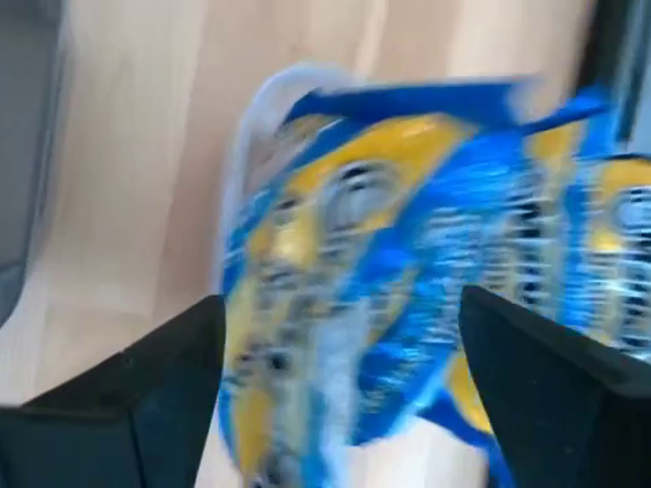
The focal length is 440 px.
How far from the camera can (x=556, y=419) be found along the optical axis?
0.243 ft

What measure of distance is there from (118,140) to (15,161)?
0.138 ft

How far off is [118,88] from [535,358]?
193mm

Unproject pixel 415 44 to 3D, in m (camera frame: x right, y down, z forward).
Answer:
(0.050, -0.111, 0.250)

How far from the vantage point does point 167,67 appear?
198 mm

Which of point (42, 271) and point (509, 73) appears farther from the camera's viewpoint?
point (509, 73)

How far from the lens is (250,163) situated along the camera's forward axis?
0.218 metres

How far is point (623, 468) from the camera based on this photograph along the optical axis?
6.2 centimetres

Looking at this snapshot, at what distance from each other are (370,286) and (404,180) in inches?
1.25

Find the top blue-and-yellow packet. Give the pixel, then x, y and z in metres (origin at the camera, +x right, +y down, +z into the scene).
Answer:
[308, 312], at (-0.005, 0.020, 0.127)

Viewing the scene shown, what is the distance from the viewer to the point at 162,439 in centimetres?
6.6

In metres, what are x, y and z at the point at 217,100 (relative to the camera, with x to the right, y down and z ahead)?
(-0.052, -0.069, 0.209)

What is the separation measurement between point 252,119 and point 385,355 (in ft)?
0.461

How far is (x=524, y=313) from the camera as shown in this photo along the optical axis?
9.4 centimetres

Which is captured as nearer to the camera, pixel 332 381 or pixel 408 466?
pixel 332 381

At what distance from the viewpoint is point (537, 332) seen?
84 millimetres

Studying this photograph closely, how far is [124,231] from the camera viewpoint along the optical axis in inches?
7.78

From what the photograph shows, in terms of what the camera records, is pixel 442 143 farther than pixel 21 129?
No
